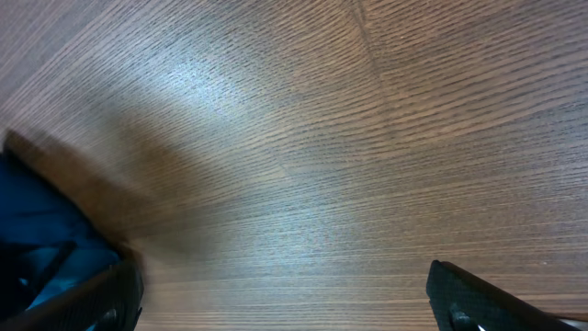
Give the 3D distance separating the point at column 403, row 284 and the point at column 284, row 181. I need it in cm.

11.6 cm

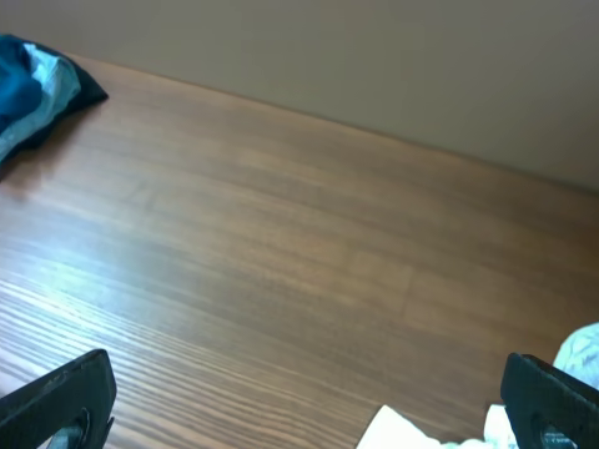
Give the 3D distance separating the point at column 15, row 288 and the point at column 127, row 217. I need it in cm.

17.9 cm

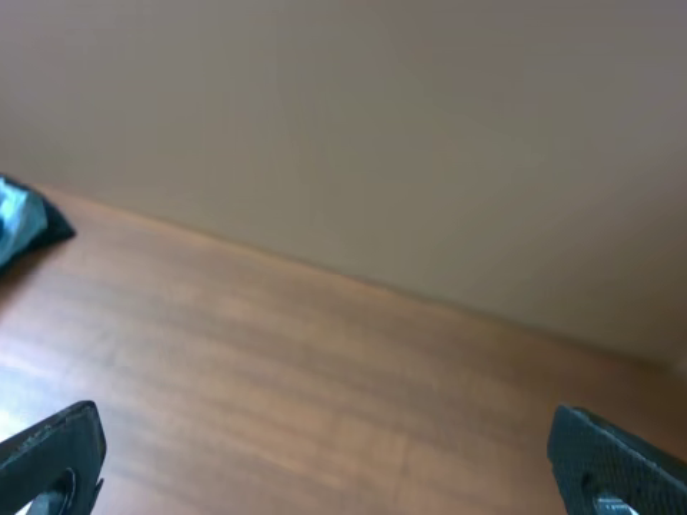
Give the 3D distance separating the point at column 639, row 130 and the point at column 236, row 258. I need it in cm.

66.0 cm

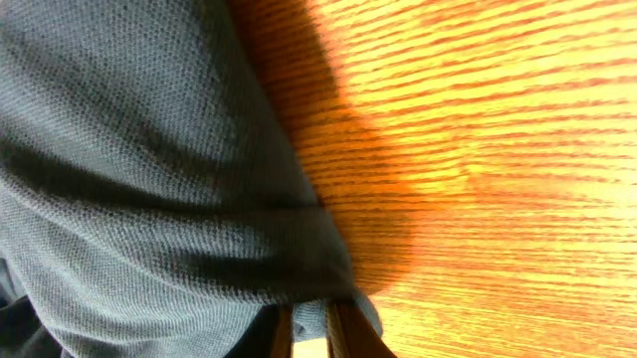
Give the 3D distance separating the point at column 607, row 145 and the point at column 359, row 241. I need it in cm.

7.1 cm

